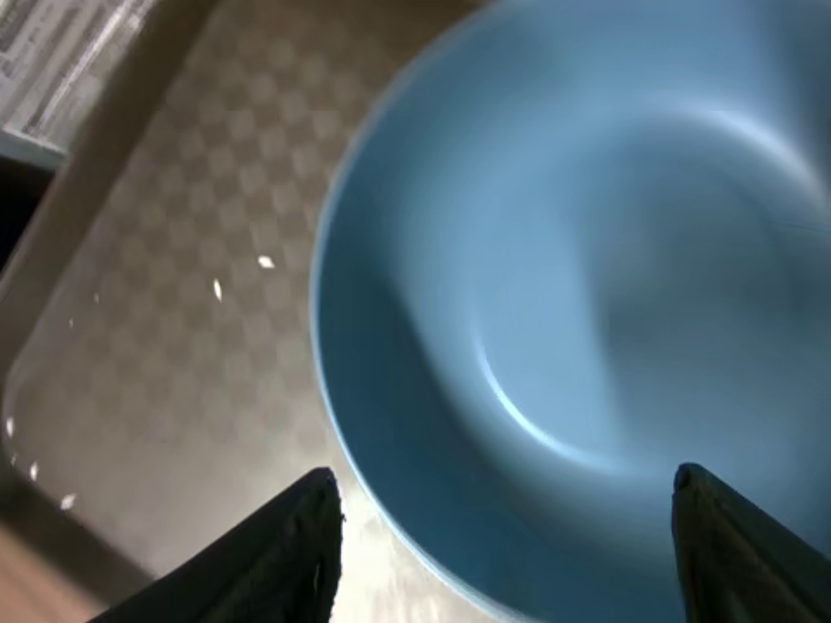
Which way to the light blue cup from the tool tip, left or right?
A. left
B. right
B. right
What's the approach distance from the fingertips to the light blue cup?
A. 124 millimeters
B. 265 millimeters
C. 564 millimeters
A. 124 millimeters
